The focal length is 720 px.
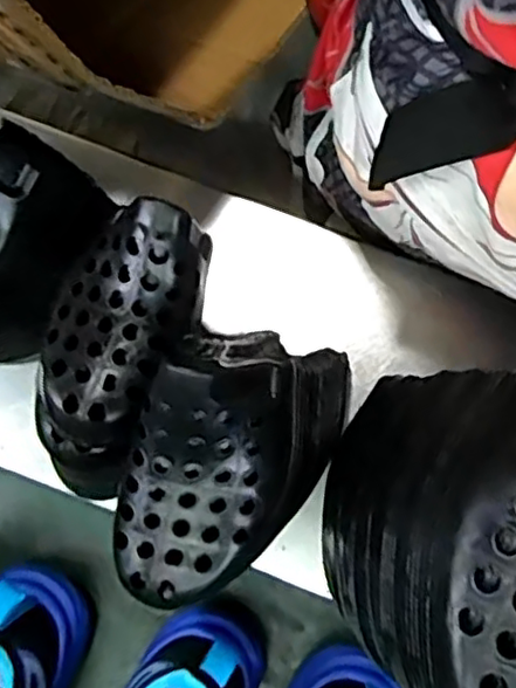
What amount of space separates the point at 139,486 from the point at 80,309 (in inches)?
3.79

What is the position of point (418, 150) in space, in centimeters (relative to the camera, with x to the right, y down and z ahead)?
(7.3, -8.8, 31.1)

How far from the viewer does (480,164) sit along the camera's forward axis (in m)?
0.291

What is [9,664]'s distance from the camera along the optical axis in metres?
0.446

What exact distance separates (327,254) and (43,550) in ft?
0.972

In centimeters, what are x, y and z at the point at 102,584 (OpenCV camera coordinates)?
(-10.5, 16.6, 54.2)

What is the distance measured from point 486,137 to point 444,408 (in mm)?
131

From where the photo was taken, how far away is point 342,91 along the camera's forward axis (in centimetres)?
40.9

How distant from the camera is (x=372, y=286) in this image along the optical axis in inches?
20.72

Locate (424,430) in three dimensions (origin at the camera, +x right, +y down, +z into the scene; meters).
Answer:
(0.083, 0.041, 0.353)

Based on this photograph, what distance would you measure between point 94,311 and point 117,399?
0.047 meters

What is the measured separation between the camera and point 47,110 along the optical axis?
0.736m

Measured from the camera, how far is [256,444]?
1.123 feet

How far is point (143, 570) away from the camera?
344mm

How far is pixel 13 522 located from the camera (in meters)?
0.557

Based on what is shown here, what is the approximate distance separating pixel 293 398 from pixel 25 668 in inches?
9.52

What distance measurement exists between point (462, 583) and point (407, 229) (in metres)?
0.205

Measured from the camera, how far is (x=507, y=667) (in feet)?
0.886
